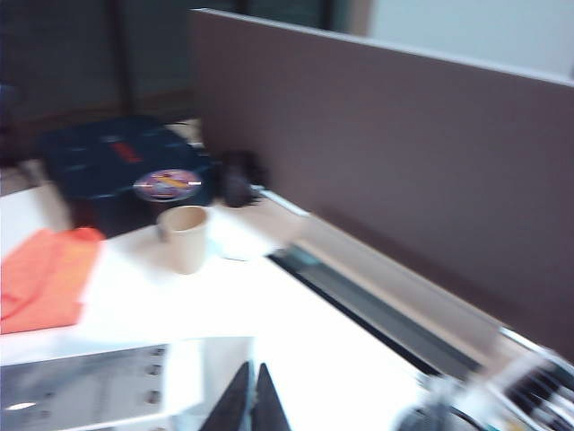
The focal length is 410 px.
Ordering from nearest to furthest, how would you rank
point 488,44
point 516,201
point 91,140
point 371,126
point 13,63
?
point 516,201 < point 371,126 < point 91,140 < point 488,44 < point 13,63

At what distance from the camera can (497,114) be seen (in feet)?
1.52

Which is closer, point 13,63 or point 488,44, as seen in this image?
point 488,44

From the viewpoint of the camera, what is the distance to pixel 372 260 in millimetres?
646

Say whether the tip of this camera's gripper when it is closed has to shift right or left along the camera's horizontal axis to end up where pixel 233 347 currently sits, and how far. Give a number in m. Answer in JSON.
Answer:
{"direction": "left", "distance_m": 0.047}

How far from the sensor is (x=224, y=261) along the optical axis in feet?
2.28

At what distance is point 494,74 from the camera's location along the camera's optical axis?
1.476 ft

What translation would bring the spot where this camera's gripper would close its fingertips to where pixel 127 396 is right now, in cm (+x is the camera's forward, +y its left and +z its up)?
(24.6, 12.8, -11.4)

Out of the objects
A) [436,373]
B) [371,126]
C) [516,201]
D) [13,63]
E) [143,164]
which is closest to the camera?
[516,201]

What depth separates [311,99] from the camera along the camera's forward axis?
0.67 m

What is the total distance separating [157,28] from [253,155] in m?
2.56

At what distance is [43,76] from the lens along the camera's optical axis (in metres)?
2.57

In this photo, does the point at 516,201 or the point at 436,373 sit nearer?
the point at 516,201

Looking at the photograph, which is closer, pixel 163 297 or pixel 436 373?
pixel 436 373

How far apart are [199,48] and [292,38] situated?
29.1cm

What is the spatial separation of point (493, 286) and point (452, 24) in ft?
5.45

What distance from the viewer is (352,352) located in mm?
544

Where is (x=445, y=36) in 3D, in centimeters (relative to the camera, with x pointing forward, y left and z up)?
(186.5, -69.6, 80.8)

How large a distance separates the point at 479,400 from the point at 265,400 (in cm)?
50.2

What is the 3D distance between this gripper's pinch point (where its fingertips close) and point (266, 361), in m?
0.46

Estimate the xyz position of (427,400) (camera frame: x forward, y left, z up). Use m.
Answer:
(0.367, -0.121, -0.167)

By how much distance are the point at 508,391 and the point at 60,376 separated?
42.4cm

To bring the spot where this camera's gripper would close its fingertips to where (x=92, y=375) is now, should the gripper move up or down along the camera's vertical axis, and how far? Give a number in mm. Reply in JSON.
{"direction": "down", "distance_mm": 103}

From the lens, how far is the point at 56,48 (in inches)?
100.69

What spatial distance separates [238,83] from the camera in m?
0.80

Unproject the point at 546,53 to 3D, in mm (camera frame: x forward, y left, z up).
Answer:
(1872, -1166, 736)

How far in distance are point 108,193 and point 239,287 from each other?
0.926ft
